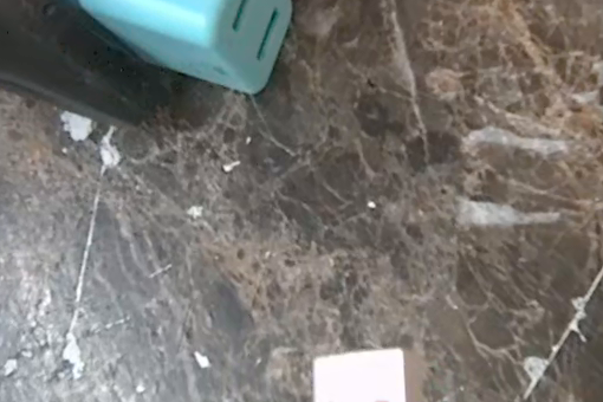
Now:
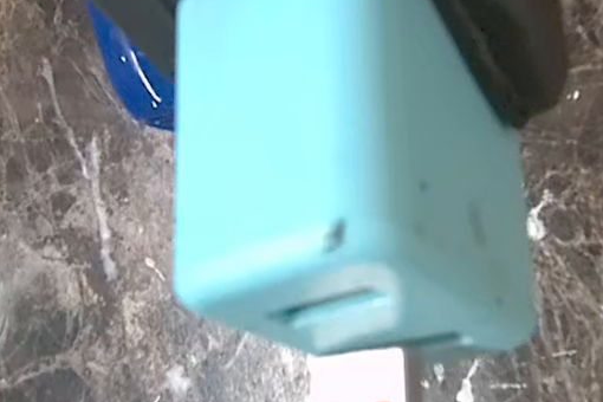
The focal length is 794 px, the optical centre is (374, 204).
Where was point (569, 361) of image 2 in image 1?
[167, 277]
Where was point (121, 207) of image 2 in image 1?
out of view
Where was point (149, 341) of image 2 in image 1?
out of view
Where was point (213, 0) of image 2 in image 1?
moved
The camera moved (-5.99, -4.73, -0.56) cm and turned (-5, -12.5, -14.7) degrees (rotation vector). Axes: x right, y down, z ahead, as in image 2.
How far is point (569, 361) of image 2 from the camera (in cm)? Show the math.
Match in image 1: (167, 277)
Lens distortion: small, but non-square pixels can throw off triangulation
Depth ≈ 21.0 cm
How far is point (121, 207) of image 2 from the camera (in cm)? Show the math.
Match in image 1: out of view, so can't triangulate
Depth ≈ 26.7 cm
